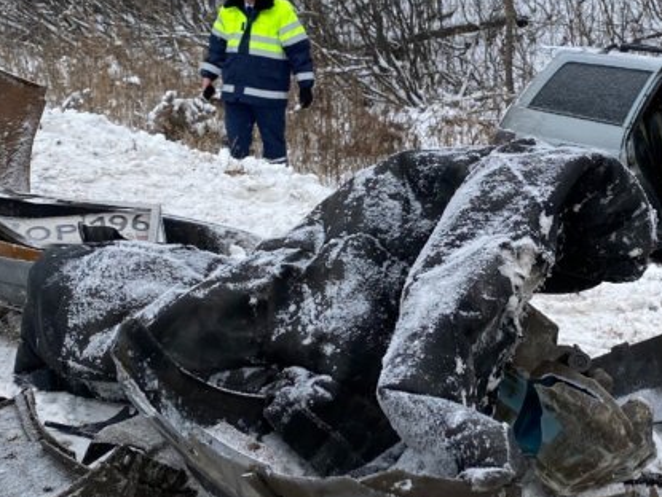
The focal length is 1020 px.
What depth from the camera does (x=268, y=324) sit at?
302cm

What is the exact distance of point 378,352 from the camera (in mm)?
2898

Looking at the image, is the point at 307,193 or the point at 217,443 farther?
the point at 307,193

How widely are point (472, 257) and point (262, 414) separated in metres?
0.75

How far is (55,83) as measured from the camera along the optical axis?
13232 mm

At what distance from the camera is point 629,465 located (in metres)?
2.85

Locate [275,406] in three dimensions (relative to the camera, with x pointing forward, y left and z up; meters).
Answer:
(2.88, 0.15, -0.44)

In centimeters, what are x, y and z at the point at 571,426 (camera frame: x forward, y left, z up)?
(285, -68, -51)

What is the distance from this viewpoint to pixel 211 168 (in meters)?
7.64

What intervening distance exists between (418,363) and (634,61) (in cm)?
511

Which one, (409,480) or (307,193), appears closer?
(409,480)

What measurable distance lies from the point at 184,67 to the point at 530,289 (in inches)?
518

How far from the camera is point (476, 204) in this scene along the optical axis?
9.22ft

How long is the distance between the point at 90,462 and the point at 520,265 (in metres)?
1.33

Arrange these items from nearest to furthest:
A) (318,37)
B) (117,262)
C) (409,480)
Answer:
1. (409,480)
2. (117,262)
3. (318,37)

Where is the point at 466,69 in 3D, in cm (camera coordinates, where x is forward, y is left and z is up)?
(1428, -191, 253)

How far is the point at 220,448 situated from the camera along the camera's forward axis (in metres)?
2.46

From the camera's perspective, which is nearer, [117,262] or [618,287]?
[117,262]

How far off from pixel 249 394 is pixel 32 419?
0.73m

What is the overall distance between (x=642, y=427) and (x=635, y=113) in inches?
168

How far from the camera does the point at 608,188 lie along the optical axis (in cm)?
289

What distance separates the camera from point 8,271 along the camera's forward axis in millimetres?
4467

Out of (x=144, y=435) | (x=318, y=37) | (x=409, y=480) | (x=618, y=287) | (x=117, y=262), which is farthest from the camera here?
(x=318, y=37)
